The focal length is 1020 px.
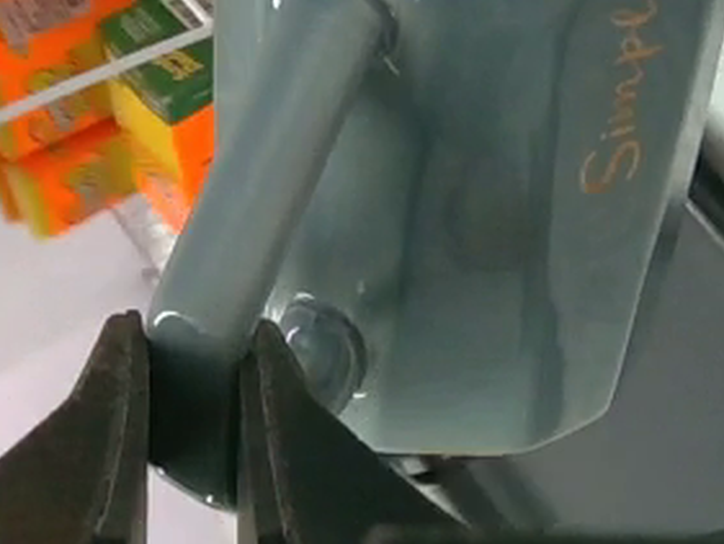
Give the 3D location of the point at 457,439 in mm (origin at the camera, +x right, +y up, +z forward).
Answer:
(15, -27, 172)

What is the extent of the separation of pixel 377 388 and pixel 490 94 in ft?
0.170

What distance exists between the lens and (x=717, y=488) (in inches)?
15.75

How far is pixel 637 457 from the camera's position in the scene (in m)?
0.439

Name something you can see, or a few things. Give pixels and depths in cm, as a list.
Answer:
- glossy grey-blue faceted ceramic mug [495, 14]: 13.0 cm

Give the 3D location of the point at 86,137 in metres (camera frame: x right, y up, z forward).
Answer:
(-0.162, 0.079, 0.577)

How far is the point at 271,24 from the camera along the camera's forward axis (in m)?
0.128

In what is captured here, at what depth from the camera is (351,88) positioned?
0.419 ft

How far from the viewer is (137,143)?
0.516 metres

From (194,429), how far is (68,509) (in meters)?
0.042

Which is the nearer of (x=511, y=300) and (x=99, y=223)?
(x=511, y=300)

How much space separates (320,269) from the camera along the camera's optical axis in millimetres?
149

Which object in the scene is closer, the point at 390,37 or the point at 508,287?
the point at 390,37

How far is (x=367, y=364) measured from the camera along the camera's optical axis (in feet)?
0.522

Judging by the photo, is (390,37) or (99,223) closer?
(390,37)

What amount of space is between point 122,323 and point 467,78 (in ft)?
0.182

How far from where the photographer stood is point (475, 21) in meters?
0.130

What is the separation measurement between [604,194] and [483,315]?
2.5 cm
